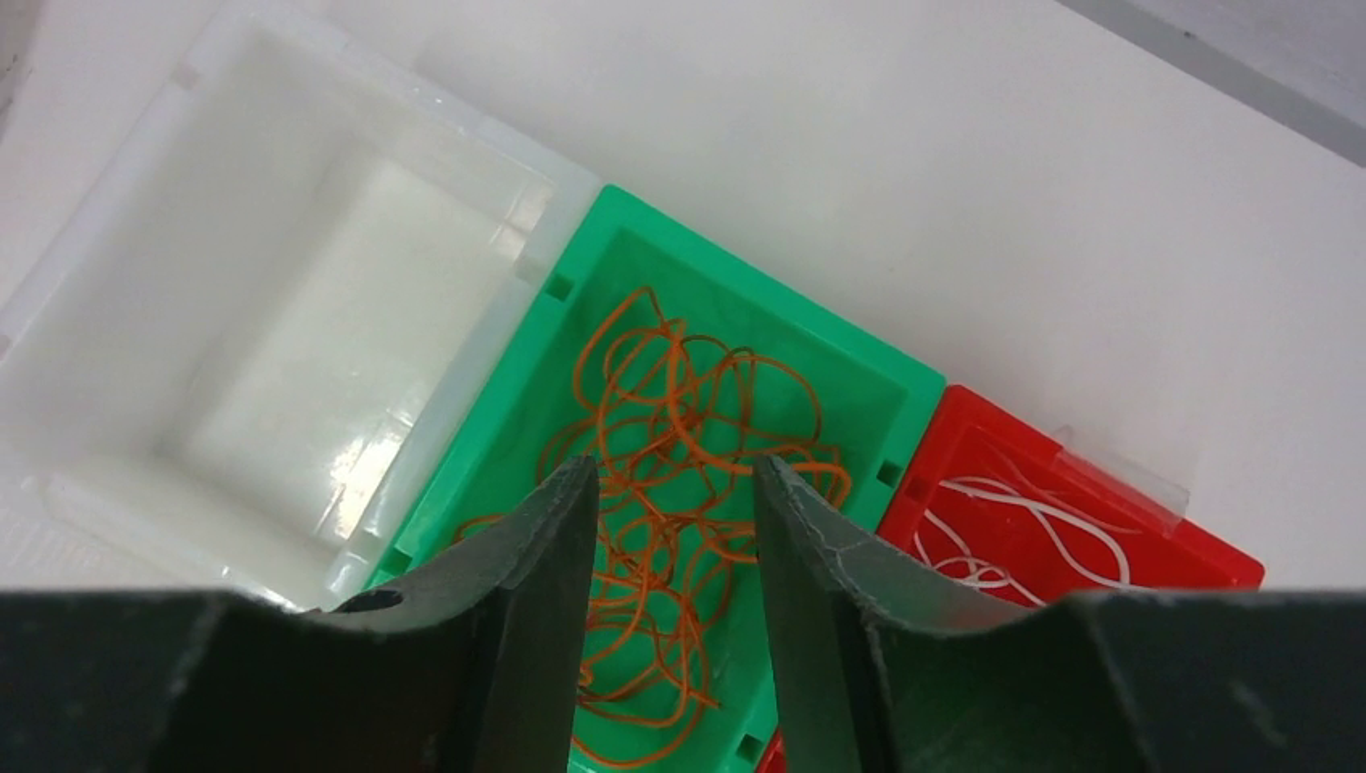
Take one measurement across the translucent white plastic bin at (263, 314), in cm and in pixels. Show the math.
True size: about 17.6 cm
Edge pixels: (122, 550), (405, 72)
Size in the image = sqrt((405 - 122)^2 + (550 - 72)^2) = 555 px
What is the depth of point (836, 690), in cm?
6.7
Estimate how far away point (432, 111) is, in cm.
20.4
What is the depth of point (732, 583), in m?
0.257
